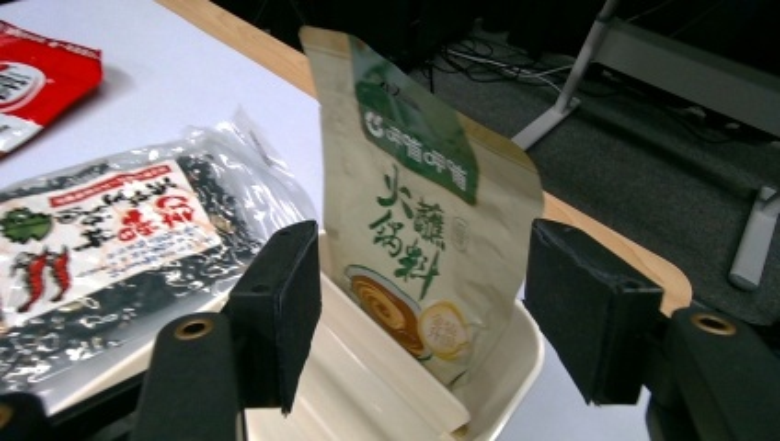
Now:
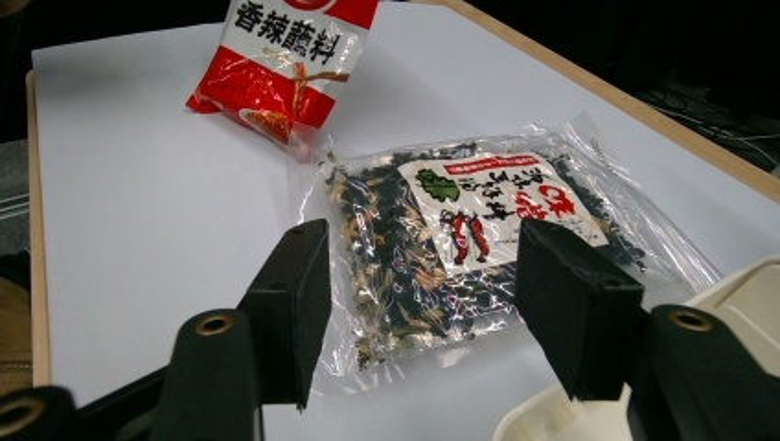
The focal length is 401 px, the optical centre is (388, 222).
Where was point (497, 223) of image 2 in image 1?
[89, 252]
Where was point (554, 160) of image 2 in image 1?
[200, 163]
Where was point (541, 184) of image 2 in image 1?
[162, 196]
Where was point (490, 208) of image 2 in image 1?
[84, 237]
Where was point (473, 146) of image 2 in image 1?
[104, 165]
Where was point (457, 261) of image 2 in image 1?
[24, 308]
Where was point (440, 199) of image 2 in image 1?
[22, 241]
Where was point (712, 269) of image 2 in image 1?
hidden
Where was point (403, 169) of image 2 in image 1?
out of view
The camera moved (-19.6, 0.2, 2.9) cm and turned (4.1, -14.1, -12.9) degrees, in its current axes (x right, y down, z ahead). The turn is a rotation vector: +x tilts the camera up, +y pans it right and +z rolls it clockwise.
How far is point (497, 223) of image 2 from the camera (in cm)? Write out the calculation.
Match in image 1: (89, 252)
Lens distortion: small
Without the rotation = (89, 252) rotated by (-4.1, 14.1, 12.9) degrees = (218, 226)
Disparity in x = 218 − 497 = -279 px
Pixels from centre = 218 − 388 = -170 px
Depth = (focal length × move right − pixels from centre × move ahead) ÷ disparity = (401 × (-19.6) − (-170) × 2.9) ÷ (-279) = (-7859.6 − (-493)) ÷ (-279) = -7366.6 ÷ (-279) = 26.4 cm
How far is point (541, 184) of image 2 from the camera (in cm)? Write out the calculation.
Match in image 1: (162, 196)
Lens distortion: small
Without the rotation = (162, 196) rotated by (-4.1, 14.1, 12.9) degrees = (285, 191)
Disparity in x = 285 − 541 = -256 px
Pixels from centre = 285 − 388 = -103 px
Depth = (focal length × move right − pixels from centre × move ahead) ÷ disparity = (401 × (-19.6) − (-103) × 2.9) ÷ (-256) = (-7859.6 − (-298.7)) ÷ (-256) = -7560.9 ÷ (-256) = 29.5 cm
